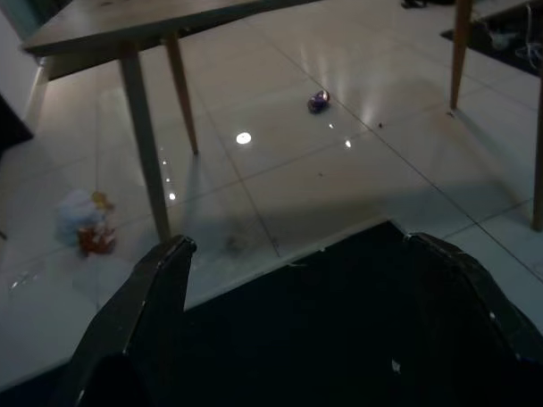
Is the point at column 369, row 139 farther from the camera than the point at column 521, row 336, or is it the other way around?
The point at column 369, row 139 is farther.
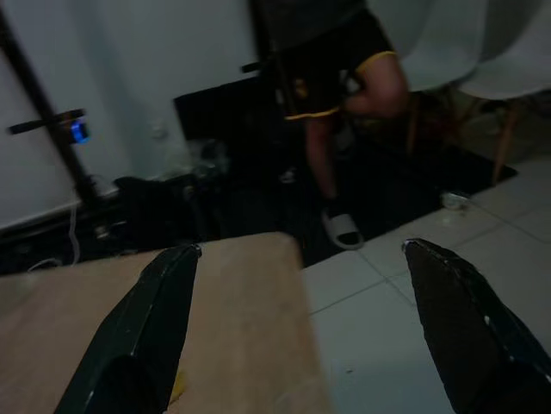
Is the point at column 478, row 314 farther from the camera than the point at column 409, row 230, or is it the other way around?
The point at column 409, row 230 is farther.
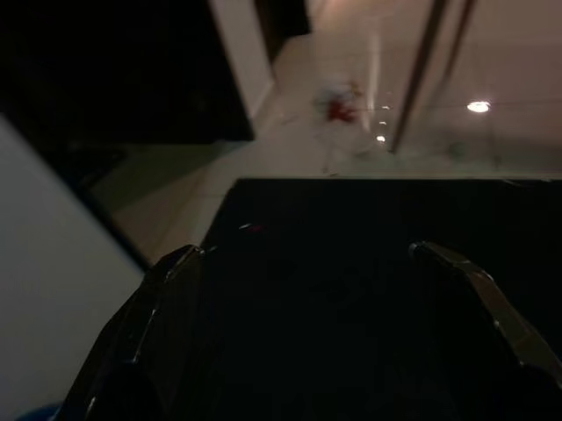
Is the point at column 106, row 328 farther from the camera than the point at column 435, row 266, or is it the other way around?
The point at column 435, row 266 is farther.
